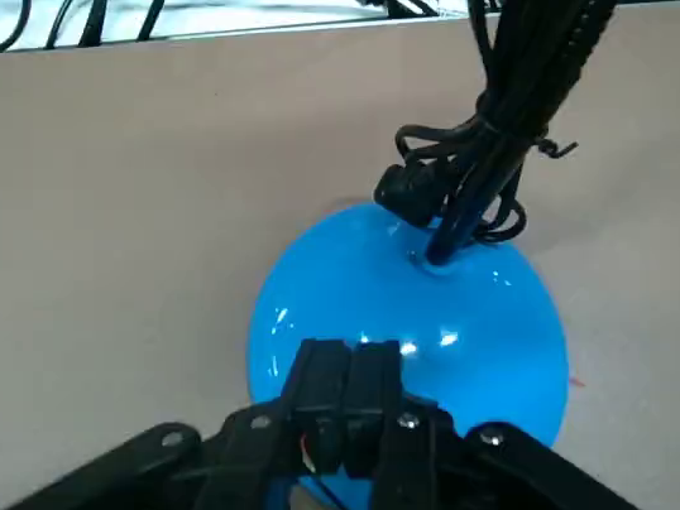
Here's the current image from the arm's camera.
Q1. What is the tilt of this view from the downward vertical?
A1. 24°

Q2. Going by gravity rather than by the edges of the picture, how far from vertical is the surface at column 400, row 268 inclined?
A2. 71°

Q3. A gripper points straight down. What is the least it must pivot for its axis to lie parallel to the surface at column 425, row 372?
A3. 79°

